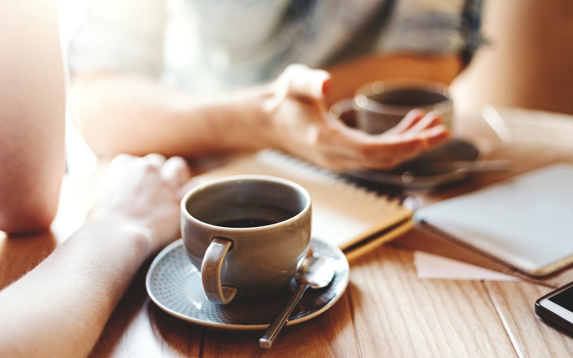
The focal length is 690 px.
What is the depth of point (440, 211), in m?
0.617
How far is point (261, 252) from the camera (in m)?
0.450
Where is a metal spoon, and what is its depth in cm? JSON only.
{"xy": [305, 279], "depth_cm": 48.8}
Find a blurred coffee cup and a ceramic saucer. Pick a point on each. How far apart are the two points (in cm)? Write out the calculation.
Blurred coffee cup: at (392, 104), depth ≈ 76.5 cm
Ceramic saucer: at (235, 316), depth ≈ 45.4 cm
Difference in the image plane ≈ 23.1 cm
Depth difference = 76.5 − 45.4 = 31.1 cm
Straight-line distance = √(difference in the image plane² + depth difference²) = √(23.1² + 31.1²) = 38.7 cm
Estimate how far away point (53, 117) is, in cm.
53.5
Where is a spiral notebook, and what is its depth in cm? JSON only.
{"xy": [329, 201], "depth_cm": 63.4}
